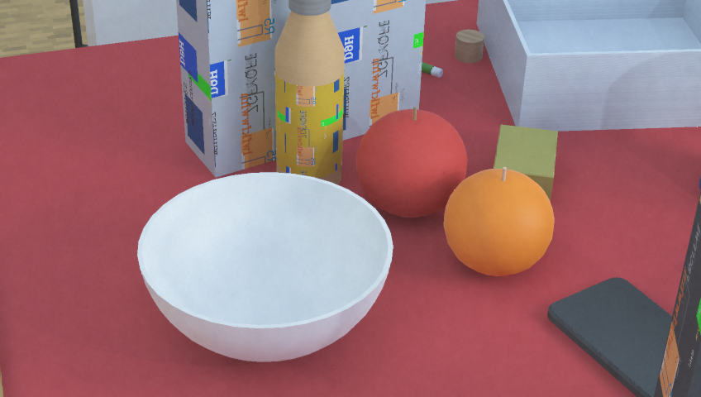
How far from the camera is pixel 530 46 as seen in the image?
1124 mm

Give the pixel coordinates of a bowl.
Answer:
[265, 264]

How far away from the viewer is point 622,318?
80.9 centimetres

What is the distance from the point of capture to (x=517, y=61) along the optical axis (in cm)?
100.3

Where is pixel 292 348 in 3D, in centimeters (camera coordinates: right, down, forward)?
(-3.5, 8.9, 73.2)

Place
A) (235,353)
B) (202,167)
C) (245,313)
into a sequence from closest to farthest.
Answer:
(235,353)
(245,313)
(202,167)

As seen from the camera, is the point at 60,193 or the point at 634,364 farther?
the point at 60,193

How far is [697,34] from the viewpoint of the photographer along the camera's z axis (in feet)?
3.750

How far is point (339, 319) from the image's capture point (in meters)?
0.730

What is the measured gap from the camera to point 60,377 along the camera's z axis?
2.507 ft

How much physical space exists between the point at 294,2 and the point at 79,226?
0.740 feet

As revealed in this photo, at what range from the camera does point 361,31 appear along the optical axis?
0.943 meters

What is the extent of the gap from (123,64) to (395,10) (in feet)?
0.898

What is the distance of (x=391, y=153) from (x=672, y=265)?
0.214 meters

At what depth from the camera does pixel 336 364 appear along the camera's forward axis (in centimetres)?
77.9

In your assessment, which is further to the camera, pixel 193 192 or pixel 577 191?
pixel 577 191

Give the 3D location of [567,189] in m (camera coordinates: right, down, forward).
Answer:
(0.167, -0.007, 0.943)

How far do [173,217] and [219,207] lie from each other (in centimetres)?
3.8
